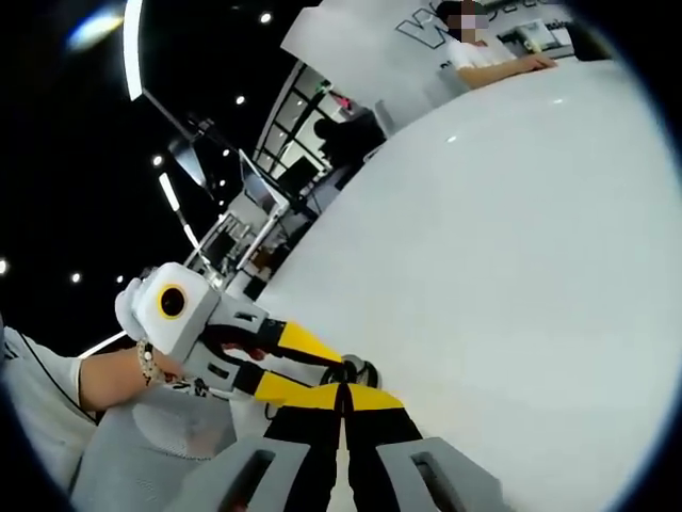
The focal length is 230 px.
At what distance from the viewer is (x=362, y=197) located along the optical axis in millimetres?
493

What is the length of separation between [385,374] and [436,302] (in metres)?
0.061

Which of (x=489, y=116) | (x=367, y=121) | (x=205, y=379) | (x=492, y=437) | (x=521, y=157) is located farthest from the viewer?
(x=367, y=121)

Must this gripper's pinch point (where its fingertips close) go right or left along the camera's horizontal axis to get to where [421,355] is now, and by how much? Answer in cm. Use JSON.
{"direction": "right", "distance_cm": 4.4}

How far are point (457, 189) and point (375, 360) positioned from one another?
7.89 inches

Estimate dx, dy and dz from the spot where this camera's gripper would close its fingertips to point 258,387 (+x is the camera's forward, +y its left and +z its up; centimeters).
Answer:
(0.7, 6.2, -1.7)

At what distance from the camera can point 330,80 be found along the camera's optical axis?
1763 mm

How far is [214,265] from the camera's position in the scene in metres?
3.166

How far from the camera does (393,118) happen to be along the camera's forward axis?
1870 mm

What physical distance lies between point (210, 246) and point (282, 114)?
2.533 metres

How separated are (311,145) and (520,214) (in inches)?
157.51

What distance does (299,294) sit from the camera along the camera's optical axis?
365 mm

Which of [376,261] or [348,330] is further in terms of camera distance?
[376,261]

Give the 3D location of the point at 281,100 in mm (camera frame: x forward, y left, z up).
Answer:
(2695, 974, 2720)

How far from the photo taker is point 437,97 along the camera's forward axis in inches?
60.37

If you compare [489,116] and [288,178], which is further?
[288,178]

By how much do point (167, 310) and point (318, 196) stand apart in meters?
2.136

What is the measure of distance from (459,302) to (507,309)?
35mm

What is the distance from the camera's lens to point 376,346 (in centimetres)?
16.2

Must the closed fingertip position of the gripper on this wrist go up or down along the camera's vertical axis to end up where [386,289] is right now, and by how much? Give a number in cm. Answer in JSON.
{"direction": "up", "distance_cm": 4.7}

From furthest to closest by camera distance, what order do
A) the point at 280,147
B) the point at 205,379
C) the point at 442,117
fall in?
the point at 280,147 > the point at 442,117 > the point at 205,379

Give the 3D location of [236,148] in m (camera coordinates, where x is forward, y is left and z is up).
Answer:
(0.678, 0.401, 0.463)

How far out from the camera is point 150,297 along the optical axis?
0.125 meters

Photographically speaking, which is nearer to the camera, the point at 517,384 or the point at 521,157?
the point at 517,384

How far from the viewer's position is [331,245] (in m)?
0.415

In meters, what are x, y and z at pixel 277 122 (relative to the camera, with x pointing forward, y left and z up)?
(3.231, 1.173, 2.684)

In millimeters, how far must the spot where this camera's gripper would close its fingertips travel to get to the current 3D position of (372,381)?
14
